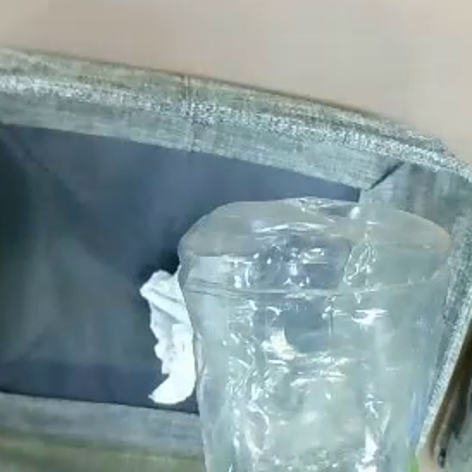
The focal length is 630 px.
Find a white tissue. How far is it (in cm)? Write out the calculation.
Location: (159, 293)
Opposite edges: (162, 270), (175, 404)
Apparent span = √((175 − 162)² + (404 − 270)²) = 135 px
Actual span ≈ 7.2 cm
Distance from the camera = focal length × actual span / apparent span = 630 × 7.2 / 135 = 33.6 cm
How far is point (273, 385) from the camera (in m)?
0.11
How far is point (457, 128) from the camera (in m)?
0.35
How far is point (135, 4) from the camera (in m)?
0.29
